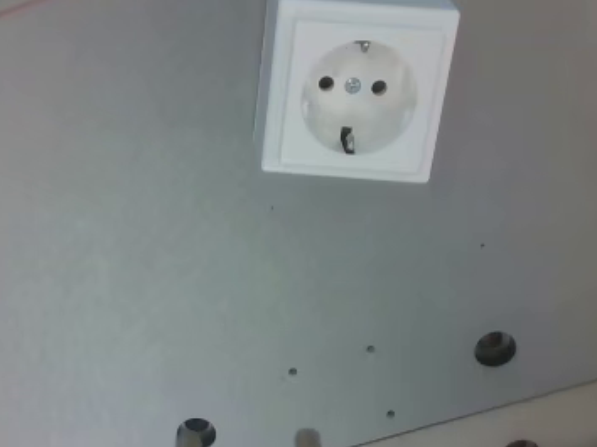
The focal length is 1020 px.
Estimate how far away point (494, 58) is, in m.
0.392
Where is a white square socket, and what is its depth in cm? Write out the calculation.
Location: (356, 49)
Edges: (262, 69), (445, 87)
Size in the image = √((445 − 262)² + (87 − 69)²) = 184 px
True size ≈ 6.2 cm
Distance from the camera = focal length × true size ÷ size in the image = 1020 × 6.2 ÷ 184 = 34.4 cm
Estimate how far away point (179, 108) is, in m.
0.401
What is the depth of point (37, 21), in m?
0.385
